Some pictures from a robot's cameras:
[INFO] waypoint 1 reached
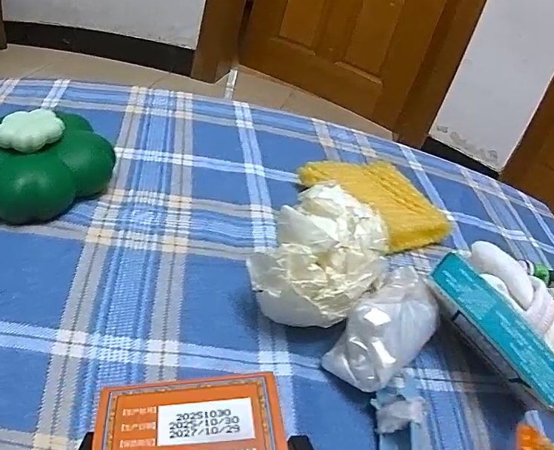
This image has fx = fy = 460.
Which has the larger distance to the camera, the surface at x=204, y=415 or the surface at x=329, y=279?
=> The surface at x=329, y=279
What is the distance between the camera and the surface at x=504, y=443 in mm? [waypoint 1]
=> 187 millimeters
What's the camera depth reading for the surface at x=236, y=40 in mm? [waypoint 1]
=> 1943 millimeters
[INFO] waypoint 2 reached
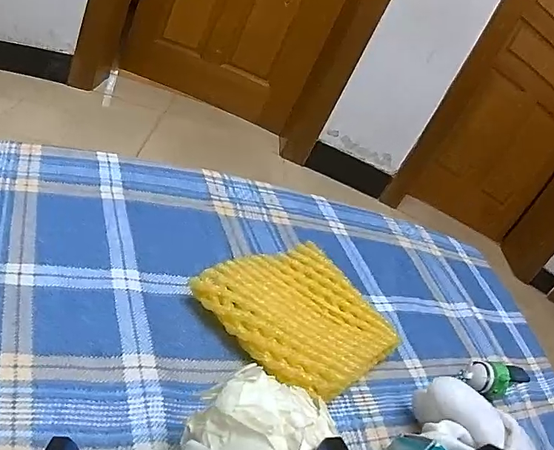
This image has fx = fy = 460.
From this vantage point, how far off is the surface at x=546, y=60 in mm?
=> 1716 millimeters
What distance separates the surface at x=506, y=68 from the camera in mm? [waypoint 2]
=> 1749 millimeters
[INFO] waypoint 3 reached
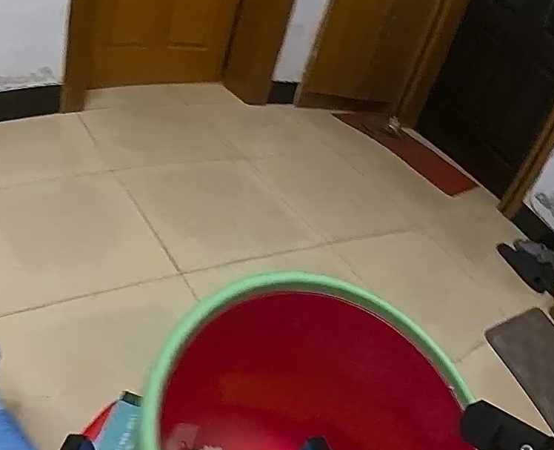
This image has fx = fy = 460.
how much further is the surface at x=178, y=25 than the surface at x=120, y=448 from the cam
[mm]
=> 1509 millimeters
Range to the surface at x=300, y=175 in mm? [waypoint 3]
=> 1679 millimeters
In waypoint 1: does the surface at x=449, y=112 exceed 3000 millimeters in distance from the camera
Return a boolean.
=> False
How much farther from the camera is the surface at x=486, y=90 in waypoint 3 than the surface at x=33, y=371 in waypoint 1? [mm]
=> 2139 millimeters
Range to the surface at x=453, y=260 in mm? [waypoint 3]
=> 1572 millimeters
